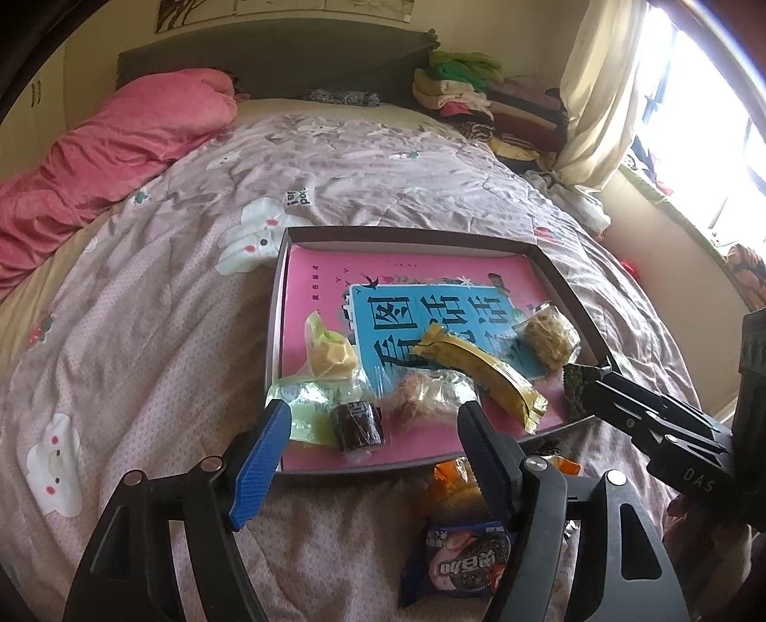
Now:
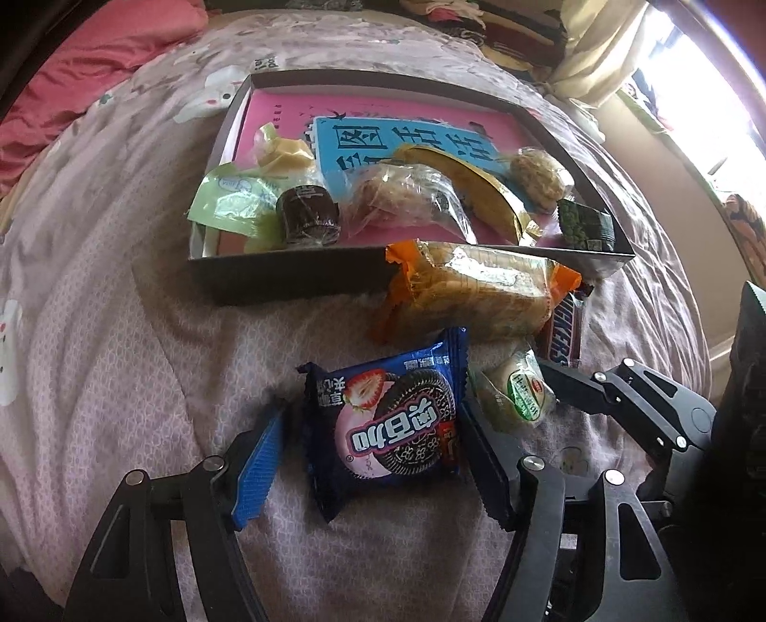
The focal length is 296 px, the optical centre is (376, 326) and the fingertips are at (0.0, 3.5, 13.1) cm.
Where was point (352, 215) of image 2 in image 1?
[391, 416]
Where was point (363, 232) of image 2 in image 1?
[402, 440]
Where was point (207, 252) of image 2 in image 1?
[281, 461]
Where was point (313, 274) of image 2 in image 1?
[365, 478]
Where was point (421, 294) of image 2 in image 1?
[453, 496]
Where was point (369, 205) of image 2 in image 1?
[408, 419]
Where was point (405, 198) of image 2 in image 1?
[436, 414]
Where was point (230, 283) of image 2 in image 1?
[301, 482]
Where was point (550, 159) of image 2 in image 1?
[560, 318]
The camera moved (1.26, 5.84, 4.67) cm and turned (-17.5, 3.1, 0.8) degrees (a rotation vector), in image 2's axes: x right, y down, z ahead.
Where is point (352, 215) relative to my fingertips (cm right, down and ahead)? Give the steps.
In image 1: (391, 416)
Lens distortion: too large to triangulate
Estimated depth ≈ 13.4 cm
Right of the camera ≈ -1.2 cm
Down from the camera ≈ -5.3 cm
Offset = (right, down, depth) - fingertips = (-1.2, -5.3, 13.4) - (0.0, 3.5, 13.1) = (-1.2, -8.8, 0.3) cm
Between the fingers? no
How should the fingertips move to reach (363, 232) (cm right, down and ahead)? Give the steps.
In image 1: (402, 440)
Lens distortion: too large to triangulate
Estimated depth ≈ 14.1 cm
Right of the camera ≈ -0.6 cm
Down from the camera ≈ -4.7 cm
Offset = (right, down, depth) - fingertips = (-0.6, -4.7, 14.1) - (0.0, 3.5, 13.1) = (-0.6, -8.2, 1.0) cm
Between the fingers? no
